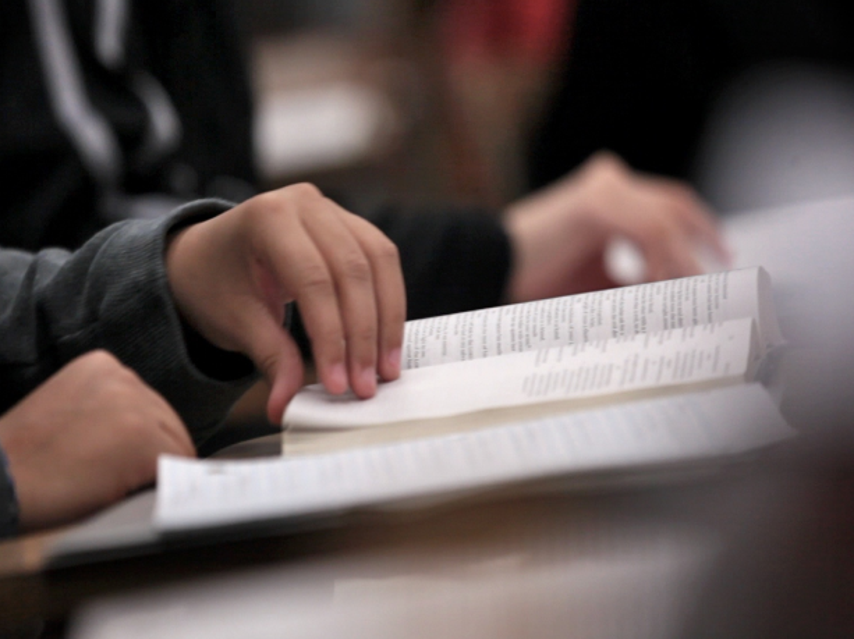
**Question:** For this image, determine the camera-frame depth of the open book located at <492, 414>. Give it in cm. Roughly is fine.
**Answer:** Approx. 59cm.

